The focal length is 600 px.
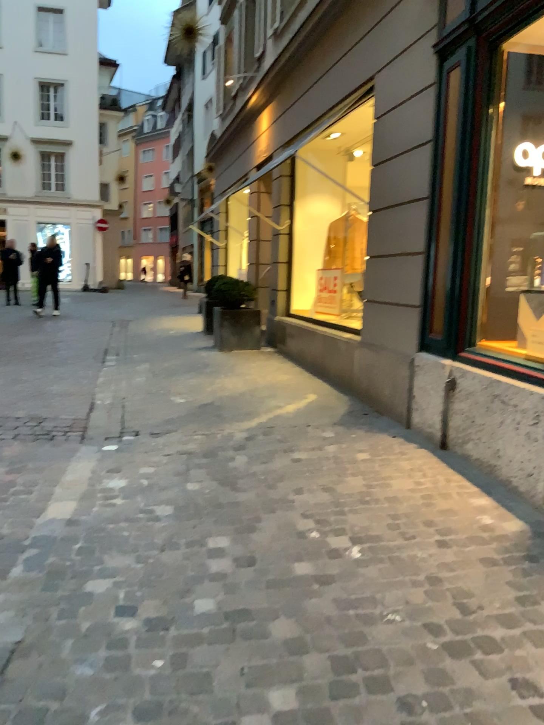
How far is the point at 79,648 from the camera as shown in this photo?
77.2 inches

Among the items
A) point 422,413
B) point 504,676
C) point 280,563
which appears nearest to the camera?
point 504,676

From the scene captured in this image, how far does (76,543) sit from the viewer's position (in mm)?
2688

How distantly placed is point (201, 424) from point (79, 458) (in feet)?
3.51

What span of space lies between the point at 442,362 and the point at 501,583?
78.4 inches

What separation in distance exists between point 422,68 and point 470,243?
1578 mm

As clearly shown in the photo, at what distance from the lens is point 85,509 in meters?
3.06

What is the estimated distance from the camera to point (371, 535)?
285cm

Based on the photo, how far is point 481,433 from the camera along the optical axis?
3775 millimetres

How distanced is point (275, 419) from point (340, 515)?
1.83 meters

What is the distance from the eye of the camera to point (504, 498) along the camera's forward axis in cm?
326

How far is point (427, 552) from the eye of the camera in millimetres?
2674

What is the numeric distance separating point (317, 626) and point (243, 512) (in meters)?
1.03

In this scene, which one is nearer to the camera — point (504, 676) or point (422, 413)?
point (504, 676)

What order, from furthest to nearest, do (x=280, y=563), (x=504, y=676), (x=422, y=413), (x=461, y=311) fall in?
(x=422, y=413), (x=461, y=311), (x=280, y=563), (x=504, y=676)

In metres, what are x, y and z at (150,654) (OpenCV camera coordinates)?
(-0.39, 0.97, 1.95)

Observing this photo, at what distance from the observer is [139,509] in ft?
10.1

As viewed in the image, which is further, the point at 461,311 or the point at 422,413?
the point at 422,413

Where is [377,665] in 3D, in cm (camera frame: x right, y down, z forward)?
(34, 99, 192)

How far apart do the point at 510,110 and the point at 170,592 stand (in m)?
3.54

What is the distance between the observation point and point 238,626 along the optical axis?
83.3 inches

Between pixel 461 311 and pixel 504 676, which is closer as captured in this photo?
pixel 504 676

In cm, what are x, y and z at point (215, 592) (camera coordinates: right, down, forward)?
(-22, 92, 234)
